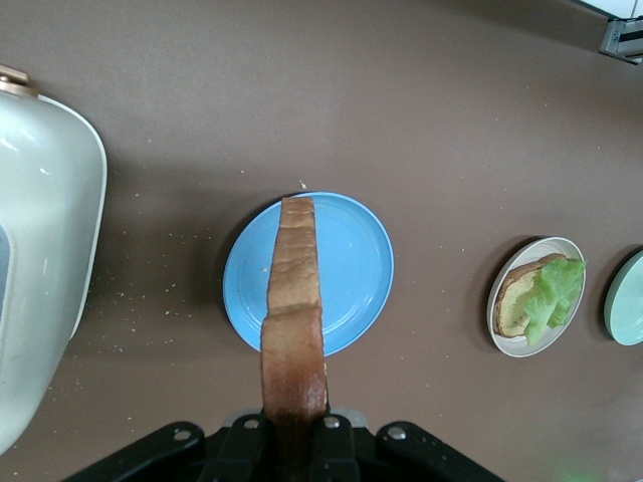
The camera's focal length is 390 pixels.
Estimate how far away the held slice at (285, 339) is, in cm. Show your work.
True span ≈ 2.0 cm
Opposite edges: (261, 341), (323, 337)
Apparent span = √((323 - 261)² + (341 - 337)²) = 62 px
Depth = focal length × true span / apparent span = 390 × 2.0 / 62 = 12.6 cm
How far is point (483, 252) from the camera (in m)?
0.55
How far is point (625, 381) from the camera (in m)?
0.81
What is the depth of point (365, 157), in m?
0.44
